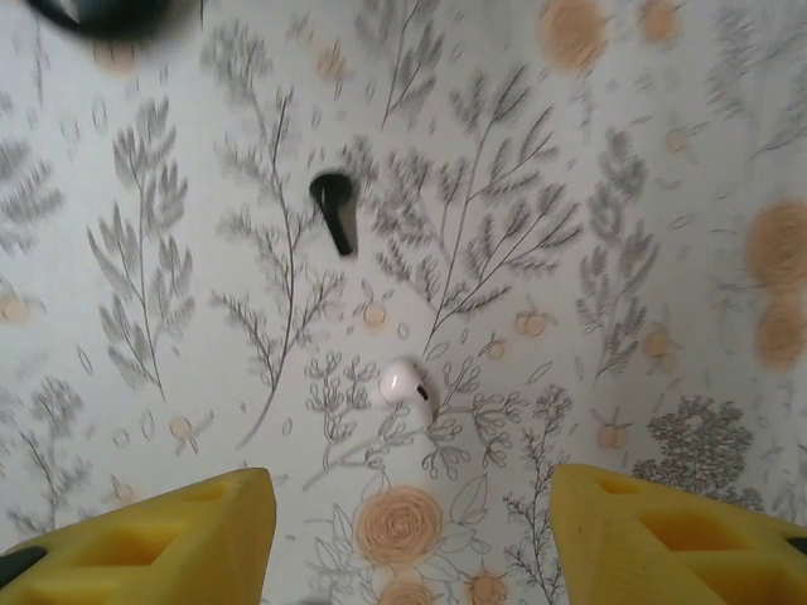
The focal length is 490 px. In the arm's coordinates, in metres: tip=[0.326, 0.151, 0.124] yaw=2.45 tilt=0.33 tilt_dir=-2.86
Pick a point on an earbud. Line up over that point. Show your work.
Earbud: pixel (406, 382)
Spot straight below the gripper: (357, 345)
Error right in the picture ≈ 0.020 m
Error up in the picture ≈ -0.016 m
Picture right, in the arm's axes = (cos(yaw), sin(yaw)) = (cos(2.45), sin(2.45)) = (-0.770, 0.638)
Picture up, in the arm's axes = (-sin(yaw), cos(yaw)) = (-0.638, -0.770)
Move = error right × picture right + error up × picture up = 0.020 × (-0.770, 0.638) + (-0.016) × (-0.638, -0.770) = (-0.005, 0.025) m
New position = tip + move = (0.326, 0.151) + (-0.005, 0.025) = (0.321, 0.176) m
Length of the move = √((-0.005)² + 0.025²) = 0.025 m
Lined up to begin with (within 0.02 m)? 0.025 ≥ 0.02, so no
